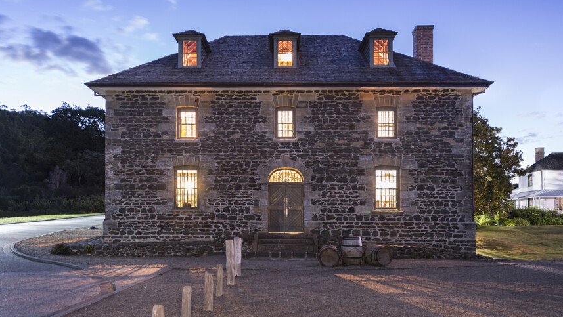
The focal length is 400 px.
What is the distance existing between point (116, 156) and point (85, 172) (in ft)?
146

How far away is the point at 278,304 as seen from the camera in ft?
25.4

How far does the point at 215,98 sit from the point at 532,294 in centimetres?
1169

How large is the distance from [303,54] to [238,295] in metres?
11.7

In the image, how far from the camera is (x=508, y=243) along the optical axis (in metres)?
18.3

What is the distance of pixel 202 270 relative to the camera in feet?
37.6

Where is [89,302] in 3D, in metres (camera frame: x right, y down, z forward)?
(-3.66, 2.75, 7.69)

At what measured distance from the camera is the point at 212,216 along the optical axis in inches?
596

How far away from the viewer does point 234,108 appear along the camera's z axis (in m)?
15.4

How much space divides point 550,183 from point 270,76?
114 feet

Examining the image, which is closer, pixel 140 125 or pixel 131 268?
pixel 131 268

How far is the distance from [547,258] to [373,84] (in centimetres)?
911

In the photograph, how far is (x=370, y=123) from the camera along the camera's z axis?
1523 cm

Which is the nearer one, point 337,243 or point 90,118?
point 337,243

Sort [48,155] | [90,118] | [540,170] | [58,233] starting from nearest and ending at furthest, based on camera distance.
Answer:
1. [58,233]
2. [540,170]
3. [48,155]
4. [90,118]

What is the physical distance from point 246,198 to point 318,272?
16.0 feet

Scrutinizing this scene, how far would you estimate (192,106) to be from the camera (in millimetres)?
15457

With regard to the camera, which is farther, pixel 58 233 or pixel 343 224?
pixel 58 233

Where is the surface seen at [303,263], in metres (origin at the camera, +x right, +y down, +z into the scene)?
(0.71, 3.31, 12.68)

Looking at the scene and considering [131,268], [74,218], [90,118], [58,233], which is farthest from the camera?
[90,118]

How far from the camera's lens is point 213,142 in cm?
1536

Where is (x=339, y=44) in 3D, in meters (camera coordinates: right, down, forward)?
(2.65, -5.14, 18.20)

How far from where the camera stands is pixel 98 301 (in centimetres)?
790
